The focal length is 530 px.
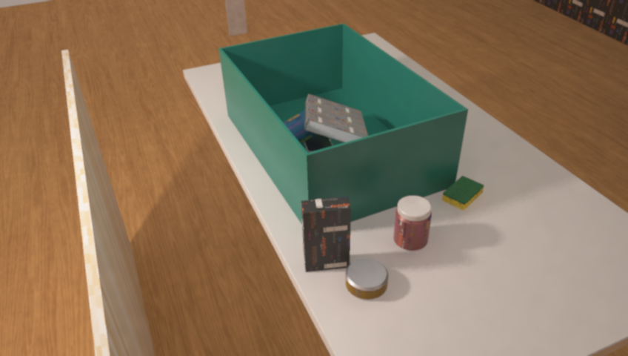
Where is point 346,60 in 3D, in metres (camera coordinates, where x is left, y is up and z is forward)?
(-0.104, 0.369, 1.659)

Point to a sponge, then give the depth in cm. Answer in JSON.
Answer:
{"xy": [463, 193], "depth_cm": 125.8}

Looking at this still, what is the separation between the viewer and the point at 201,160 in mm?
2743

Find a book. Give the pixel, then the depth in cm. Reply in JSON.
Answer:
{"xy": [333, 119], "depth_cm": 130.7}

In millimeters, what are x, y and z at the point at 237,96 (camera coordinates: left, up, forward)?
(210, 224, 1445)

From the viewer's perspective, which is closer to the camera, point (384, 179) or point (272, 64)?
point (384, 179)

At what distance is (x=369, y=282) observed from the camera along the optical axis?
40.49 inches

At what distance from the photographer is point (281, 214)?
1248mm

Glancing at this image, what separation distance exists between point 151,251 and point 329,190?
1.32 metres

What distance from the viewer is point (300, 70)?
1.64 m

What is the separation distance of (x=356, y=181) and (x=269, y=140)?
0.25m

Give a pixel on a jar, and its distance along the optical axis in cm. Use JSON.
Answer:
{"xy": [412, 222], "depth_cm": 109.1}

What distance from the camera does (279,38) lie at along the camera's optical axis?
1.55 metres

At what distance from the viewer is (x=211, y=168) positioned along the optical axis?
268.3 cm

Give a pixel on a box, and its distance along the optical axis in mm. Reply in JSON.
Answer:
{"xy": [326, 233], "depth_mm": 1041}

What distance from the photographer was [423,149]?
3.919ft

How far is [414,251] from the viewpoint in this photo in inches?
44.89

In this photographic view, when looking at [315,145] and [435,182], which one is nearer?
[435,182]

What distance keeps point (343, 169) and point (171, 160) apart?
1.82 metres

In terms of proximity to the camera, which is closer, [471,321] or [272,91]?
[471,321]

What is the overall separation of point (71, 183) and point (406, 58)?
1.75 metres
